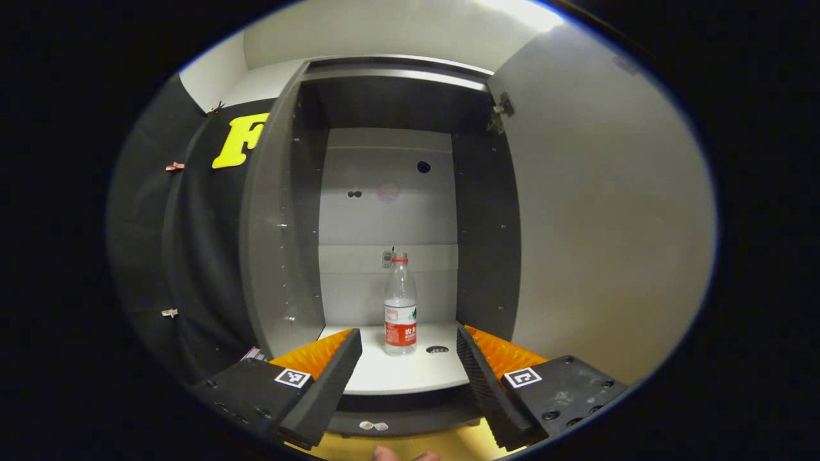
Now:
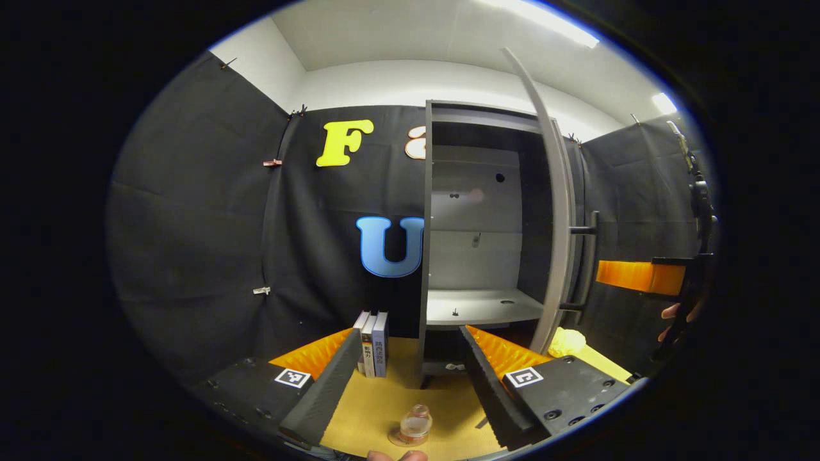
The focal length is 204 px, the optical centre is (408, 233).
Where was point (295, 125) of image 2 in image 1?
[206, 124]
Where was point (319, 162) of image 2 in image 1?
[215, 164]
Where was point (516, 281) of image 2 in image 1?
[454, 311]
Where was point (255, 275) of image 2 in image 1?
[163, 294]
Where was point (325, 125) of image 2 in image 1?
[232, 121]
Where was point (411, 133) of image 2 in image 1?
hidden
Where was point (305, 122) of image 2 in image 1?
[215, 120]
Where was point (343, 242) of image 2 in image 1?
[232, 259]
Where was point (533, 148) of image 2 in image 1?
[474, 123]
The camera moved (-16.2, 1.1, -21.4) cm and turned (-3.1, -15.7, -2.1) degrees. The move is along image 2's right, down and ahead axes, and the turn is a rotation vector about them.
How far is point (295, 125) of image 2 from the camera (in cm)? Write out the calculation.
In image 1: (206, 124)
Lens distortion: too large to triangulate
Estimated depth ~ 87.1 cm
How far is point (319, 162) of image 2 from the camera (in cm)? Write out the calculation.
In image 1: (215, 164)
Lens distortion: too large to triangulate
Estimated depth ~ 89.2 cm
